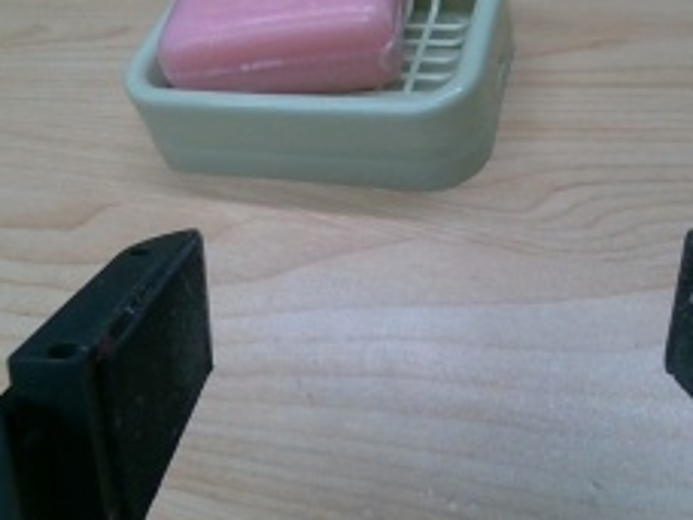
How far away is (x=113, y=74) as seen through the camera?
0.284 m

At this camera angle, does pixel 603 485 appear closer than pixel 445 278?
Yes

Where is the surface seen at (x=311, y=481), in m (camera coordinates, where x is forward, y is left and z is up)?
(0.165, 0.008, -0.055)

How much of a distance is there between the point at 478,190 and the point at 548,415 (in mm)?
74

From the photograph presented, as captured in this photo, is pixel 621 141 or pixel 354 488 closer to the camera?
pixel 354 488

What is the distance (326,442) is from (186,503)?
0.038 m

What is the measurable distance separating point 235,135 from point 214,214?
0.028m

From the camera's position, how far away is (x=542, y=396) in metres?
0.163

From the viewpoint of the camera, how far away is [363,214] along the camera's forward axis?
0.685ft

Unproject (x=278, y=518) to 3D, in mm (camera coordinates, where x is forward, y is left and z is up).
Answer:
(162, 16, -63)

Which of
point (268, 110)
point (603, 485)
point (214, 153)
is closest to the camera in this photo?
point (603, 485)

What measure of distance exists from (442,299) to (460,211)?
31 millimetres

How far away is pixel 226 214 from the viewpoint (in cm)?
22.2

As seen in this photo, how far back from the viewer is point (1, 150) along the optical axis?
27.0 centimetres

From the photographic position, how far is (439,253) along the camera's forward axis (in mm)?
194

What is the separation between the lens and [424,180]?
204 mm

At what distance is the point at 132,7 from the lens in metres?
0.312

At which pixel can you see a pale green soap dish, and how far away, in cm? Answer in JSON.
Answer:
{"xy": [351, 147], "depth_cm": 20.2}
